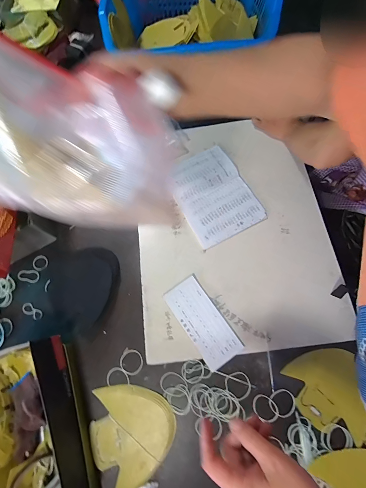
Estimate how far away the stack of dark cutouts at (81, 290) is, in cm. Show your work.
Opposite edges: (84, 248), (84, 333)
Actual size ≈ 22.9 cm
Size in the image = 333 - 248 = 85 px
Focal length ≈ 250 px
Distance = focal length * actual size / size in the image = 250 * 22.9 / 85 = 67.4 cm
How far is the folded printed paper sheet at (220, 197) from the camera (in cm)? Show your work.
Opposite edges: (192, 156), (237, 234)
Actual size ≈ 26.1 cm
Size in the image = sqrt((237 - 192)^2 + (234 - 156)^2) = 90 px
Distance = focal length * actual size / size in the image = 250 * 26.1 / 90 = 72.5 cm
